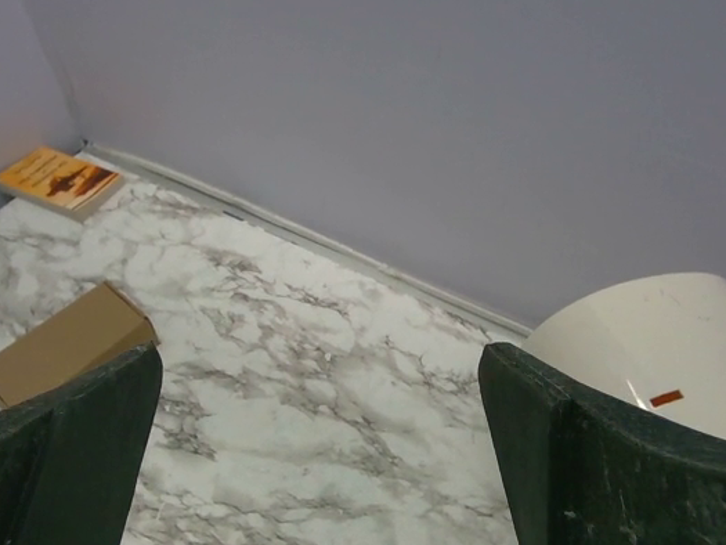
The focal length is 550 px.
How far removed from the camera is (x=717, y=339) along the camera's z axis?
43.2cm

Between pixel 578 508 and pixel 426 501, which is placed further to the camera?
pixel 426 501

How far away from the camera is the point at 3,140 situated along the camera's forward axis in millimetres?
853

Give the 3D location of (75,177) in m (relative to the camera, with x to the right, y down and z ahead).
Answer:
(-0.466, -0.153, 0.864)

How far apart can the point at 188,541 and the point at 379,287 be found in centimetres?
39.8

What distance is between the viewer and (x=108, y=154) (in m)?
0.95

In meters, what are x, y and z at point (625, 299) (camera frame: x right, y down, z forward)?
(0.221, 0.023, 0.463)

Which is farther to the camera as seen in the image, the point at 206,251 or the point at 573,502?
the point at 206,251

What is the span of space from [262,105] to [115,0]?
0.798ft

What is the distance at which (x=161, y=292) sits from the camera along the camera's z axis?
747 millimetres

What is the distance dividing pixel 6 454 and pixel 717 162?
57.0 centimetres

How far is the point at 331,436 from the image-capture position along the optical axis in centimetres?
62.5

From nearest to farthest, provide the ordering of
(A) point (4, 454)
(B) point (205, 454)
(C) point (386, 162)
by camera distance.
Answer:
(A) point (4, 454) → (B) point (205, 454) → (C) point (386, 162)

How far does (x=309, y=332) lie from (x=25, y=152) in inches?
23.55

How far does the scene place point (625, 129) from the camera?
1.683ft

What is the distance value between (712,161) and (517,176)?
0.589 feet

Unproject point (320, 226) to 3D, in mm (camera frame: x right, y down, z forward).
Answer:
(-65, -69, 824)

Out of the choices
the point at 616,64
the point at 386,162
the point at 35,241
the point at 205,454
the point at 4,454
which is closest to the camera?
the point at 4,454

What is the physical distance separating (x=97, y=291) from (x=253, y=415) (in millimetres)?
258

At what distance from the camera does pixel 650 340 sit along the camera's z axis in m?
0.44

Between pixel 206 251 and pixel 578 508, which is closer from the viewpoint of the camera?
pixel 578 508

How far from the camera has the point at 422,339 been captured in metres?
0.72

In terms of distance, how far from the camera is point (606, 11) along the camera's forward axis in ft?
1.50
